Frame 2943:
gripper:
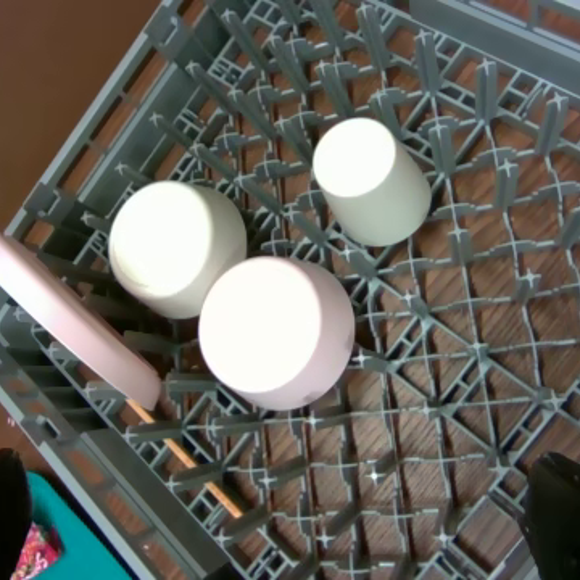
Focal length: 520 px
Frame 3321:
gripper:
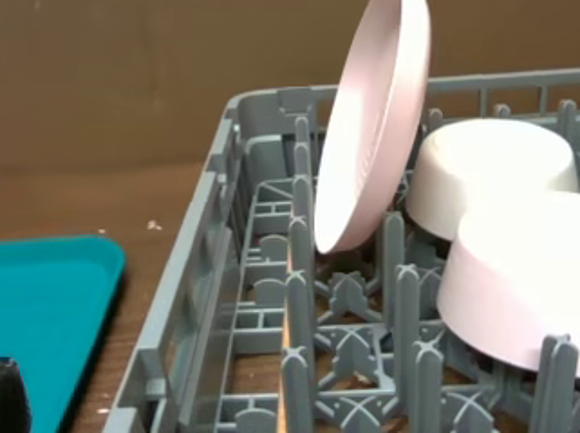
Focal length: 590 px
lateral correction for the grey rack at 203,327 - left
